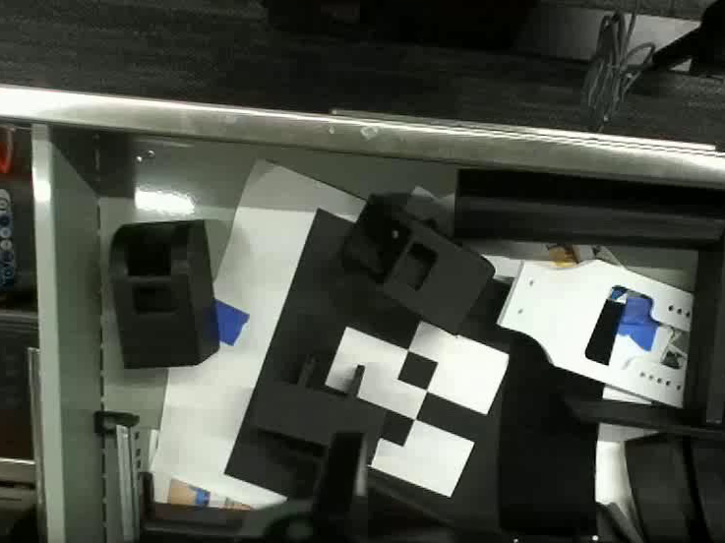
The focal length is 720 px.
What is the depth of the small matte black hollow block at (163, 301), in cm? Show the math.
Real size ≈ 8.4 cm
Edges: (157, 222), (169, 365)
Apparent size = √((169 − 157)² + (365 − 222)²) = 144 px
Depth = focal length × real size / apparent size = 720 × 8.4 / 144 = 42.0 cm
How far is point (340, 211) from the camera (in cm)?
43.9
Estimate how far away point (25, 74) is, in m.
1.096
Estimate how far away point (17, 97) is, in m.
0.360
